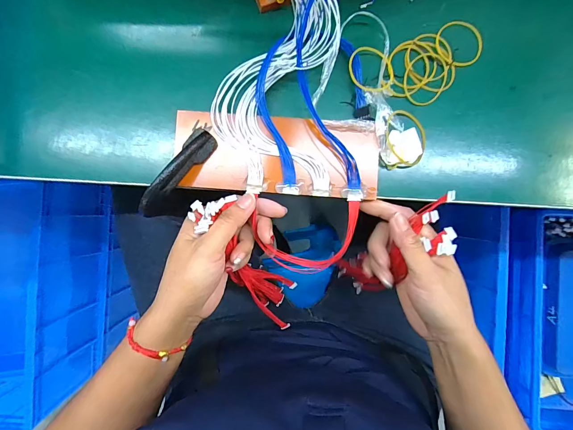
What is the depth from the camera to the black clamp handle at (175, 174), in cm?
29.7
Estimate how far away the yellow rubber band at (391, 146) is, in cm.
30.9
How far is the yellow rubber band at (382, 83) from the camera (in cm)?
30.9
